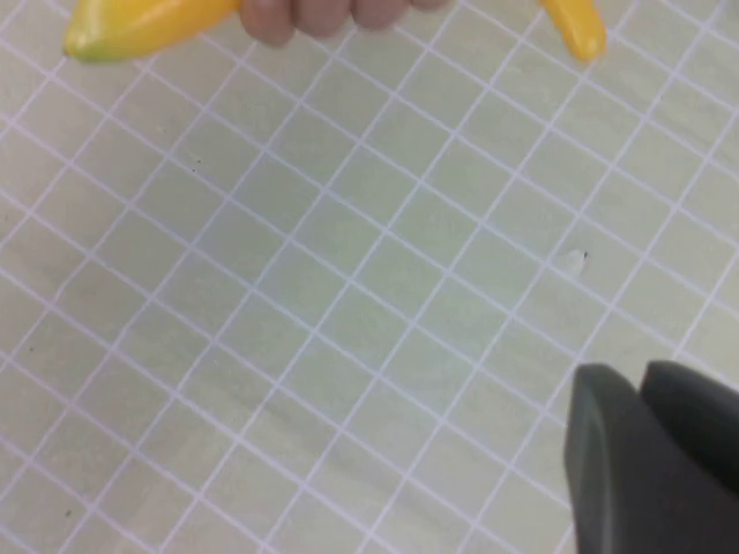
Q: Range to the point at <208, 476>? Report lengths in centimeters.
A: 42.5 cm.
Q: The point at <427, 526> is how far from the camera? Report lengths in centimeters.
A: 42.0 cm.
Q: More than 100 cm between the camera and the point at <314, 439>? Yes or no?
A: No.
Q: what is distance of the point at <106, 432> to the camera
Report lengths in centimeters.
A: 42.9 cm.
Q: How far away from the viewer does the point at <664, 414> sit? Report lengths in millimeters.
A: 98 mm.
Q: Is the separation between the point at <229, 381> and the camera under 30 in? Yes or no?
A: Yes.
